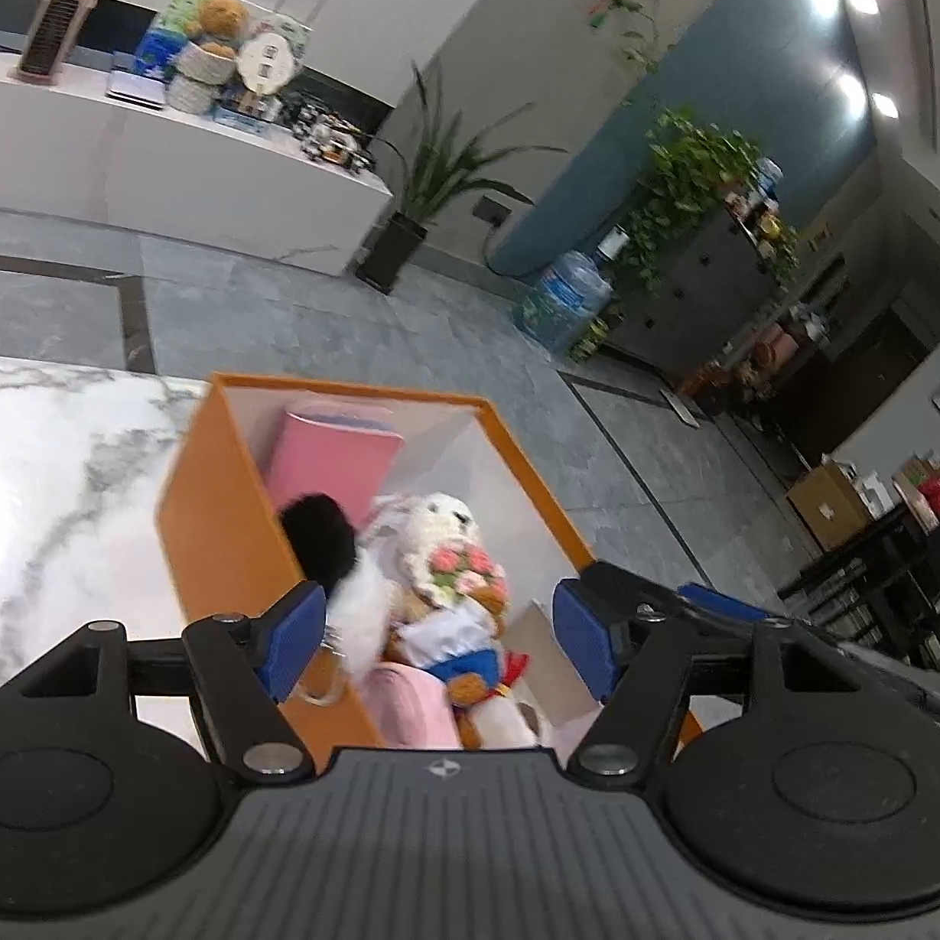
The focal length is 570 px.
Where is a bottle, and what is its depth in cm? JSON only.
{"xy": [569, 292], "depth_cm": 209.1}
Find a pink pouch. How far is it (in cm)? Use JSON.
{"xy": [408, 700], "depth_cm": 23.4}
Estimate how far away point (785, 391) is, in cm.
468.1
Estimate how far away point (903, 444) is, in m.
3.09
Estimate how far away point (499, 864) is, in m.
0.04
